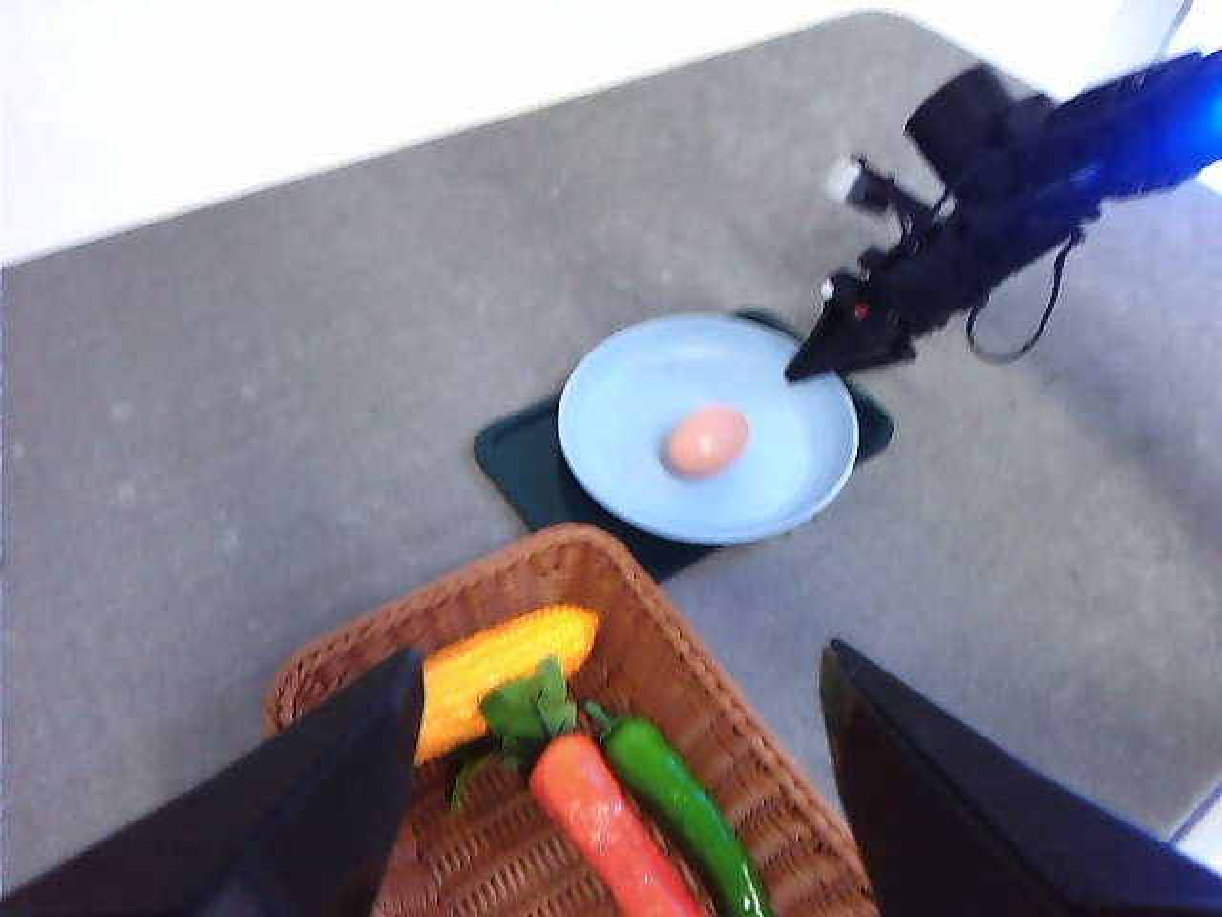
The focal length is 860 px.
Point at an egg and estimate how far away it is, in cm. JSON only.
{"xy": [707, 440], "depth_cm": 59.7}
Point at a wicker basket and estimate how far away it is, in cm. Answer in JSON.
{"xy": [631, 575], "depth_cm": 47.4}
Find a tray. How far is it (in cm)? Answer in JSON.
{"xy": [516, 461], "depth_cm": 60.0}
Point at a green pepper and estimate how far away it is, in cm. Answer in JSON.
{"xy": [688, 805], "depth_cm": 41.4}
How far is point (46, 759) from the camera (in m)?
0.454
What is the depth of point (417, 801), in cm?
43.8
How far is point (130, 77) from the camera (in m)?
0.658
